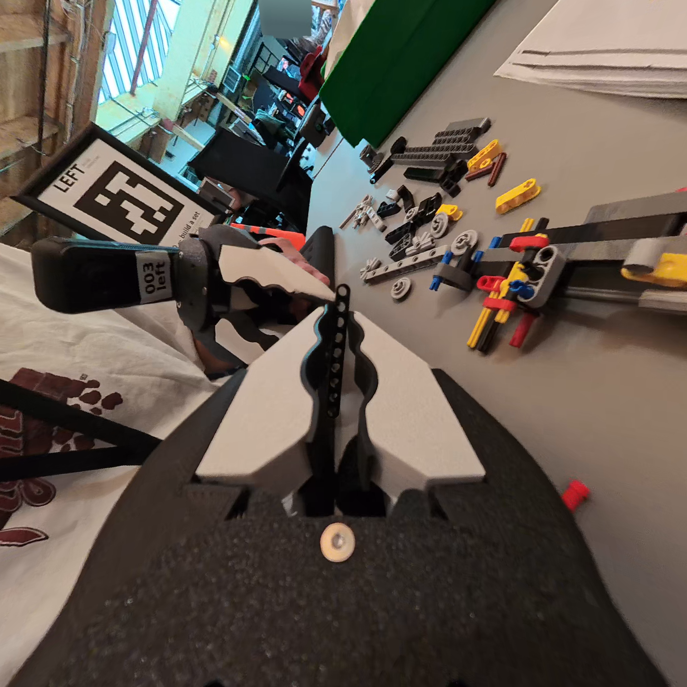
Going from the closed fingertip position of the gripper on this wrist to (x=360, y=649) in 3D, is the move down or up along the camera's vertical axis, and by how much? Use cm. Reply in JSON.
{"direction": "down", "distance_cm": 5.6}

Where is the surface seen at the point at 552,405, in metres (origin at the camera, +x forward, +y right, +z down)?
(0.117, 0.085, 0.025)

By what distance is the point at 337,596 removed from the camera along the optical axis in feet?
0.14

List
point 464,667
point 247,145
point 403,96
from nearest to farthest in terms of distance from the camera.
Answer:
point 464,667 → point 403,96 → point 247,145

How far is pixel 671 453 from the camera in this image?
8.8 centimetres

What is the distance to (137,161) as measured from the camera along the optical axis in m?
0.66

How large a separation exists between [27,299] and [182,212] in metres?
0.52

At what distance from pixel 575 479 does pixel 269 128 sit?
4.73 meters

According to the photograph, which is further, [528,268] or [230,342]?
[230,342]

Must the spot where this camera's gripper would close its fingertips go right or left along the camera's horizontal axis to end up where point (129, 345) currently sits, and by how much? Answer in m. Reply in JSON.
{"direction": "left", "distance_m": 0.226}

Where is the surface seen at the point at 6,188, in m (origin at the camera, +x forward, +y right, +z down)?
(3.765, -4.405, -2.031)

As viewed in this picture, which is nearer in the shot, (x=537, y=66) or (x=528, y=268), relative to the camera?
(x=528, y=268)

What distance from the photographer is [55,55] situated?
3.58 metres

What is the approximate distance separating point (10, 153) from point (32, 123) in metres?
0.75

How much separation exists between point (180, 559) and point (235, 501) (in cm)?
1.3

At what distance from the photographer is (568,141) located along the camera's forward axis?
16.5 centimetres

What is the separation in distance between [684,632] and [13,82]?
5.91 meters

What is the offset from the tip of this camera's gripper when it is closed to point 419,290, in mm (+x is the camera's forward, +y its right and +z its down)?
(61, 57, -24)

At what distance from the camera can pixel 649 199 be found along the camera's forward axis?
10.2 centimetres

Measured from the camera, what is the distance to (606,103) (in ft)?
0.51

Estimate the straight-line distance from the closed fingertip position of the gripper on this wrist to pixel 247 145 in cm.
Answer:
160.7

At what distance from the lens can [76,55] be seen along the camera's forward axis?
358.4 centimetres

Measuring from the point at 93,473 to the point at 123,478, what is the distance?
0.072ft

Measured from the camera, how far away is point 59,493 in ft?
0.71

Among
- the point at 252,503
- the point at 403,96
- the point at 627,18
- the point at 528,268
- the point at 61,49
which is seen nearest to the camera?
the point at 252,503

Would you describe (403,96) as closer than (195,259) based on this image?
No

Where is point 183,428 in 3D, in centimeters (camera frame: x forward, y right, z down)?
(7.5, -4.2, 2.2)
